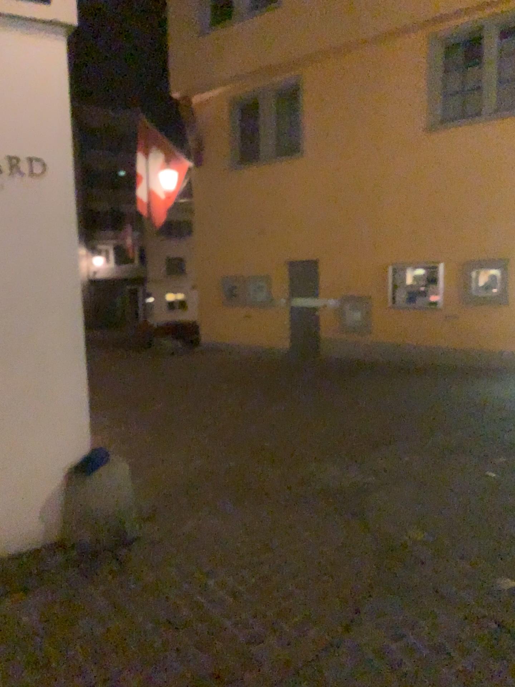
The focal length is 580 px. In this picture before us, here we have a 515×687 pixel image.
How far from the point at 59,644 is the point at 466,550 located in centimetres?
224

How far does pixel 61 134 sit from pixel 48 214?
471 millimetres

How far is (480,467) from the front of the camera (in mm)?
4590

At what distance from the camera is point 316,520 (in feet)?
12.4

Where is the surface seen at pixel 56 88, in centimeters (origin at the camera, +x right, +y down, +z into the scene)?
(-115, -142, 330)

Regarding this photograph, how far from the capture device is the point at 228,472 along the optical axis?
4566 millimetres

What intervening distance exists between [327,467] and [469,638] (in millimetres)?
2197

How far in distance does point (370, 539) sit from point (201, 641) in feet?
4.45

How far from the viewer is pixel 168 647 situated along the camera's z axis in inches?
99.2

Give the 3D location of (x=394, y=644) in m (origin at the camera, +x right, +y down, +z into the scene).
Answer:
(0.60, 1.34, 2.51)

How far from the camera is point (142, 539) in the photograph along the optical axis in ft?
11.4

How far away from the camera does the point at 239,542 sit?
3.47 m

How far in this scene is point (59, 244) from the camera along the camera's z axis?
3406mm

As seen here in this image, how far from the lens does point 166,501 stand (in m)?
4.00

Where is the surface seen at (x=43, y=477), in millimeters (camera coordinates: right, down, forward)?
(-1287, 854, 3477)

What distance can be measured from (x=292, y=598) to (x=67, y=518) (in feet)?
4.90

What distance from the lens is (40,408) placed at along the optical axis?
343cm
